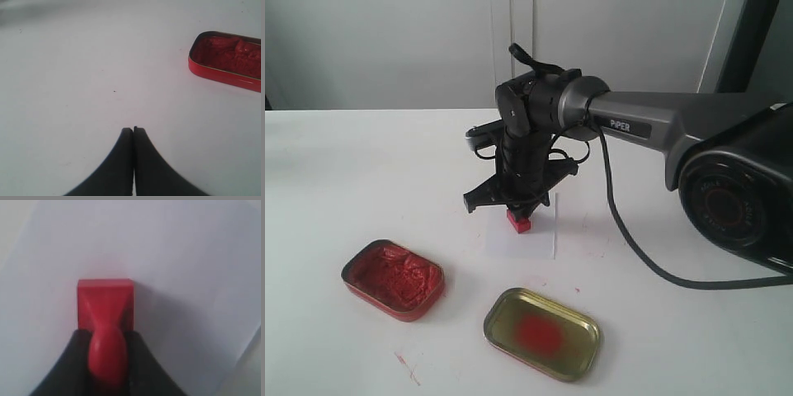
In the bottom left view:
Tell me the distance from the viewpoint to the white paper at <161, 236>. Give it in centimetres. Around 13.1 centimetres.
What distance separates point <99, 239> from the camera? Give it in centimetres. Its depth is about 13.0 centimetres.
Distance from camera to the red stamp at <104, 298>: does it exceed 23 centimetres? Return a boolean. False
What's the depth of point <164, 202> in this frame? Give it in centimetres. Around 12.9 centimetres.
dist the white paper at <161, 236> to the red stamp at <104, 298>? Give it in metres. Around 0.037 metres, point to point.
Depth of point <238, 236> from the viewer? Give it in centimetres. The camera is 13.2 centimetres from point <238, 236>.
